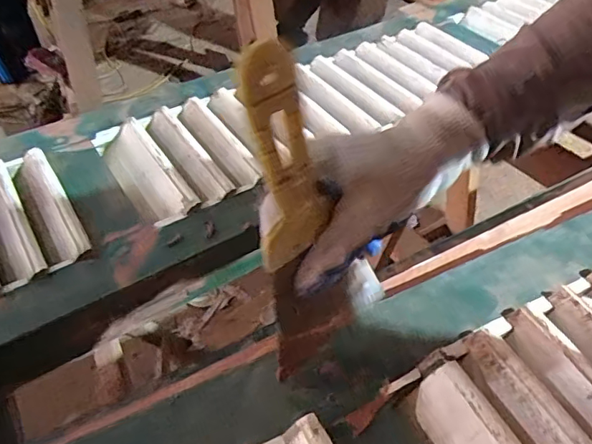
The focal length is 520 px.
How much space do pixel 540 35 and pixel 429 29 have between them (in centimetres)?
49.8

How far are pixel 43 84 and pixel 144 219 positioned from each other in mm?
1581

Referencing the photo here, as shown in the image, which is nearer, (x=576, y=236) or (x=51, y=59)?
(x=576, y=236)

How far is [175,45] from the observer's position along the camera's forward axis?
82.11 inches

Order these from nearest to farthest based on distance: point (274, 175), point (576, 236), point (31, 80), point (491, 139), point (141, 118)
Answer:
point (274, 175), point (491, 139), point (576, 236), point (141, 118), point (31, 80)

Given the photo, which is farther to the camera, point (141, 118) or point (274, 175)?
point (141, 118)

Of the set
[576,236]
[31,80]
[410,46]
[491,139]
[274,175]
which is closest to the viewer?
[274,175]

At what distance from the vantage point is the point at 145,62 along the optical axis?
1.970 m

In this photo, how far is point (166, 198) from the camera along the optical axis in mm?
529

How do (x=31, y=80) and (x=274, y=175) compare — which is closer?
(x=274, y=175)

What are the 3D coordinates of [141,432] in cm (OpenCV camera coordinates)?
(-9.4, 12.8, 31.3)

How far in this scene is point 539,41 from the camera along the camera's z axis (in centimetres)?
33.0

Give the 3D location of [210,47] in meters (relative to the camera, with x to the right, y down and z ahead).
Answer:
(-0.355, -0.724, 2.139)

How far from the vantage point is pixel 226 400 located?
32.7 centimetres

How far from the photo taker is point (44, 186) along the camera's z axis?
1.727ft

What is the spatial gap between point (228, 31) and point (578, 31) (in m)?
2.141

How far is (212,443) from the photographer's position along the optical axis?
0.309 m

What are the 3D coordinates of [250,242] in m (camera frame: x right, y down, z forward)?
(-0.046, 0.020, 0.517)

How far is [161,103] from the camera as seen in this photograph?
64.7 cm

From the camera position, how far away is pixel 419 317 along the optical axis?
1.234ft

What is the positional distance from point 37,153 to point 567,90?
19.73 inches

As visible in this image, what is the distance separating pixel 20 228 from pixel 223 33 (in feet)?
6.368

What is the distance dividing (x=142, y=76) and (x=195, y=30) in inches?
14.83
